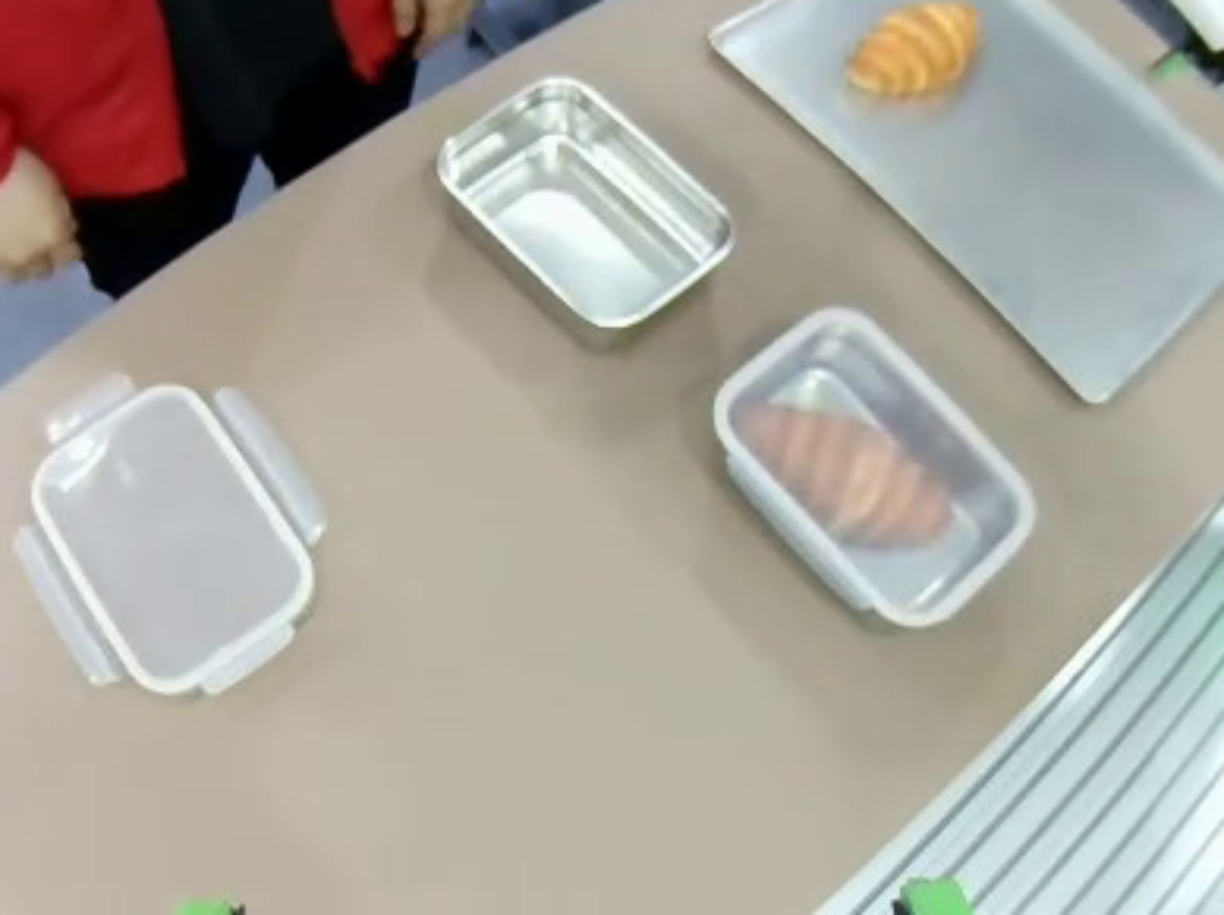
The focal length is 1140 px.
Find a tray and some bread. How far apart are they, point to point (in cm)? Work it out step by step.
Tray: pixel (1058, 187), depth ≈ 80.2 cm
Bread: pixel (841, 463), depth ≈ 69.3 cm
Offset in the image plane ≈ 32.3 cm
Depth offset = 80.2 − 69.3 = 10.9 cm
Total distance = √(offset in the image plane² + depth offset²) = √(32.3² + 10.9²) = 34.1 cm
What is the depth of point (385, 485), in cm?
70.0
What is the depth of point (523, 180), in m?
0.763
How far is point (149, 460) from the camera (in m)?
0.690
